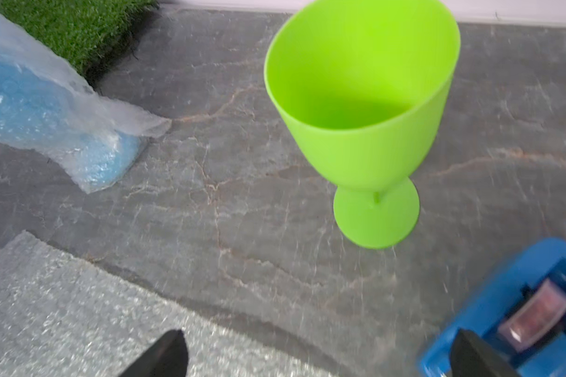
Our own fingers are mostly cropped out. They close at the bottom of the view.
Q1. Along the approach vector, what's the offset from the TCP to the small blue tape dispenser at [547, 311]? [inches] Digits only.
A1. 2.3

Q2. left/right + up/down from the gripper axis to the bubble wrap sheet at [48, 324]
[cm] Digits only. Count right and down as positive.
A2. [-25.5, 16.4]

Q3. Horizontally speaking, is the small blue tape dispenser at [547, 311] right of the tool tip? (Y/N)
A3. Y

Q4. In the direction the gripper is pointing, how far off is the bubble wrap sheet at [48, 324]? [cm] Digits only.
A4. 14.0

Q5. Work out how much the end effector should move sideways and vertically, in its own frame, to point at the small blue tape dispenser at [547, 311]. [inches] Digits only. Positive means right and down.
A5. [4.9, 2.0]

